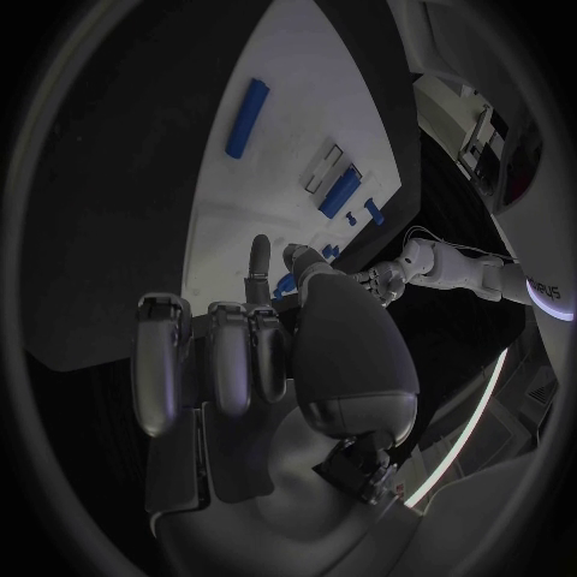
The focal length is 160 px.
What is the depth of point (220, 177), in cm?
12.5
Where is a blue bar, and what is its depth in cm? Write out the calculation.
Location: (343, 189)
Endpoints: (324, 212), (356, 173)
Span in the image = √((356 - 324)² + (212 - 173)²) = 50 px
True span ≈ 5.9 cm
Distance = focal length × true span / span in the image = 160 × 5.9 / 50 = 18.9 cm
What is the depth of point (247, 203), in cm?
16.5
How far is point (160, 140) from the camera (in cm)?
7.8
